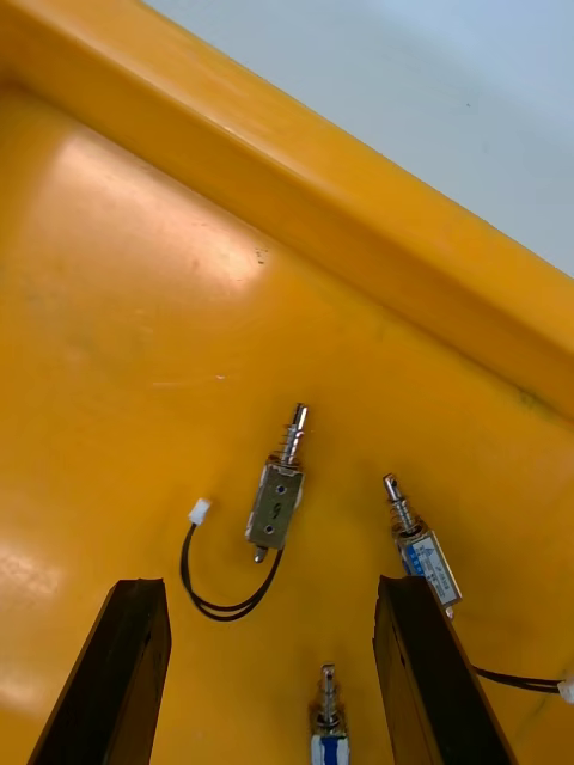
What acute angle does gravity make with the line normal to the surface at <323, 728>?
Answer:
87 deg.
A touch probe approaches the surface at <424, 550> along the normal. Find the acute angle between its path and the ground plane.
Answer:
88 deg.
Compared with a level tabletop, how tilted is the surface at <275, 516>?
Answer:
4 deg.
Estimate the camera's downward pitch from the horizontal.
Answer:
83 deg.
